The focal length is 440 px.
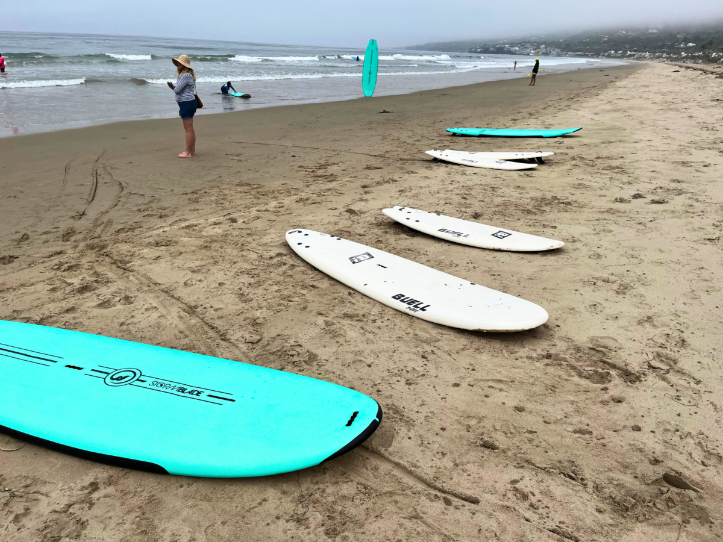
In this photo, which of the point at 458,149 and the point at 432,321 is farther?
the point at 458,149

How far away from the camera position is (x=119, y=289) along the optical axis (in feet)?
9.25

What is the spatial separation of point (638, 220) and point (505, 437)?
2.86m

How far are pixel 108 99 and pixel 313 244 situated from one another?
1073cm

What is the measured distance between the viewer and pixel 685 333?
2.31m

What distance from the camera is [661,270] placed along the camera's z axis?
2.93 meters

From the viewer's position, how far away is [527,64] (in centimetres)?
4144

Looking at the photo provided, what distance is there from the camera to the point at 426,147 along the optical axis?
6844mm

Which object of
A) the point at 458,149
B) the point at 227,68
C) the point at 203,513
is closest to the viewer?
the point at 203,513

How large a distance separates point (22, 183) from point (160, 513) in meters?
4.80

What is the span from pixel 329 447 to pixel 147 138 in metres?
7.12

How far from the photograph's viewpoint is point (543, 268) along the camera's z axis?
3.04 meters

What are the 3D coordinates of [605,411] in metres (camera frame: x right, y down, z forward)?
(1.02, 0.59, 1.85)

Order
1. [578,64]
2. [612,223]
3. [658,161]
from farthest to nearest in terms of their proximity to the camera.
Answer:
[578,64] > [658,161] > [612,223]

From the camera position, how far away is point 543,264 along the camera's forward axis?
3100 millimetres

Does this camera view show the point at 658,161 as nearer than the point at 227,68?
Yes

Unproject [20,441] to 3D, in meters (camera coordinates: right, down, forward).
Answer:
(-1.34, 0.67, 1.75)

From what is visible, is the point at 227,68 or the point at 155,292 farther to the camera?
the point at 227,68

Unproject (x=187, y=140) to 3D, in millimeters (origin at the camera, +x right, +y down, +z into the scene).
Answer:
(-2290, -1713, 5820)

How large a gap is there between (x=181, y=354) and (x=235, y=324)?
395 millimetres

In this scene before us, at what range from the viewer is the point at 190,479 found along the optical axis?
5.19ft

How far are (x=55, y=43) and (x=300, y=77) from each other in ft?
73.0

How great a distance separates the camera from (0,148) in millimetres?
6172
